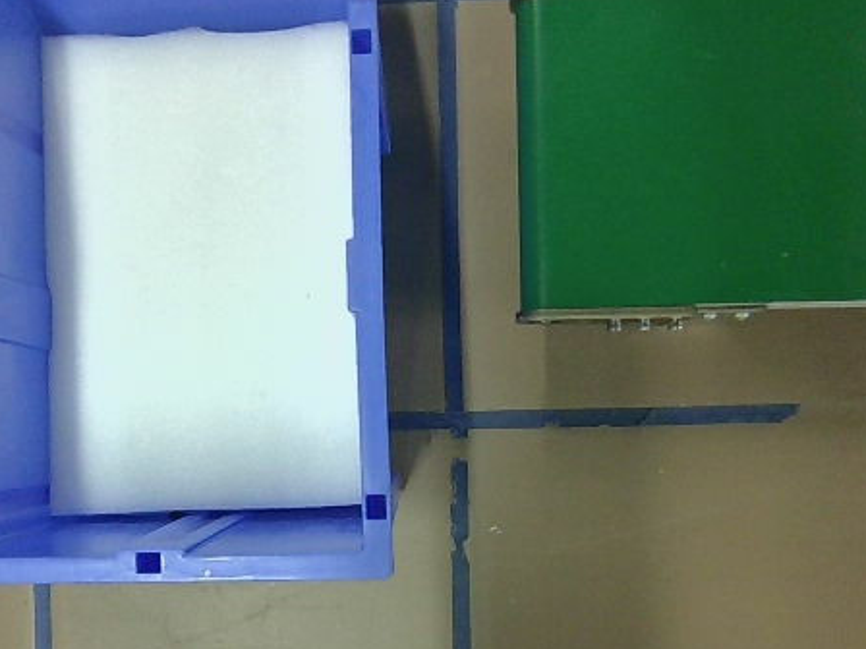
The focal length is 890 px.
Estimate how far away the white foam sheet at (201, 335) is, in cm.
47.0
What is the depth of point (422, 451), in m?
0.50
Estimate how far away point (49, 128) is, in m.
0.48
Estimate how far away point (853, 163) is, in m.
0.42
